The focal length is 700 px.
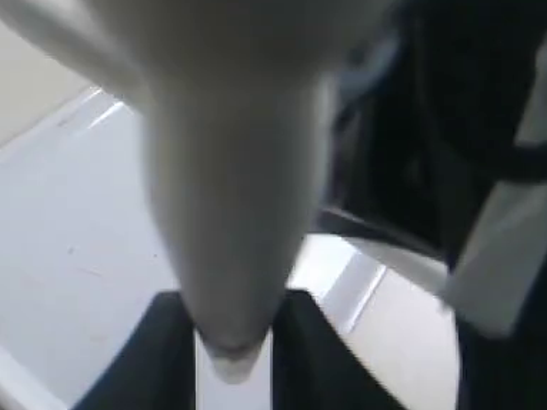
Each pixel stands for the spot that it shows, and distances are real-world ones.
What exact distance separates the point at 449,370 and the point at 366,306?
0.054 meters

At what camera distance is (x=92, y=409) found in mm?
81

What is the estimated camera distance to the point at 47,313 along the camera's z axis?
320 millimetres

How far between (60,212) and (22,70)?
0.322 feet

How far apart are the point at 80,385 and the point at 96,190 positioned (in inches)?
4.09

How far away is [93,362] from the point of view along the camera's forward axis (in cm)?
31.6

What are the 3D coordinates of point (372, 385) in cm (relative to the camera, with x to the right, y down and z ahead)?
(1.2, 2.2, 8.8)

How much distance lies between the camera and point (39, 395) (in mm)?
299

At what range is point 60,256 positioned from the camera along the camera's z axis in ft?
1.109

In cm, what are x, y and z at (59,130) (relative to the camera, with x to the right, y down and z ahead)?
(-11.8, -4.1, 37.8)

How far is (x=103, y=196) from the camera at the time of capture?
36.7cm

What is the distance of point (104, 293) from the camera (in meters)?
0.337

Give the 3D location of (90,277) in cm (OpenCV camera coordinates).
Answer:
(-8.8, 3.5, 33.8)

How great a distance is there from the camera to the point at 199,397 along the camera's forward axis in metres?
0.327

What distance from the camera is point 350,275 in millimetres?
403

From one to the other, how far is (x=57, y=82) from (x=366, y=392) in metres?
0.353

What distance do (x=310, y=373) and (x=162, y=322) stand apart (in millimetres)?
25
